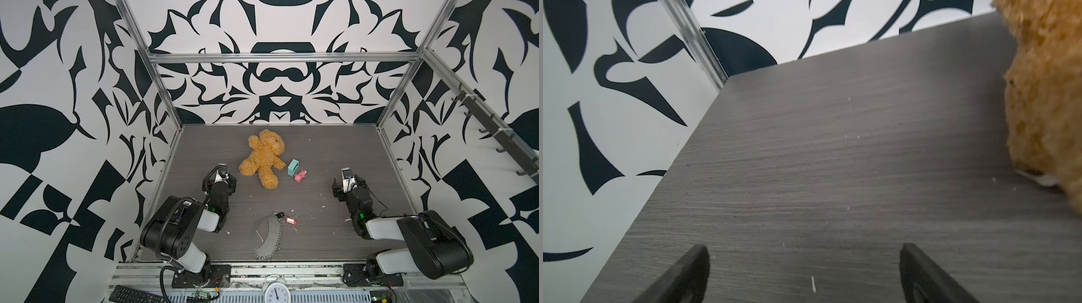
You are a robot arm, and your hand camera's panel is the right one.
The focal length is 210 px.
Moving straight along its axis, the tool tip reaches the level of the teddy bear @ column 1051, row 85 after 6.3 centimeters.
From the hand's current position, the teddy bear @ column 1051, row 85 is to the right.
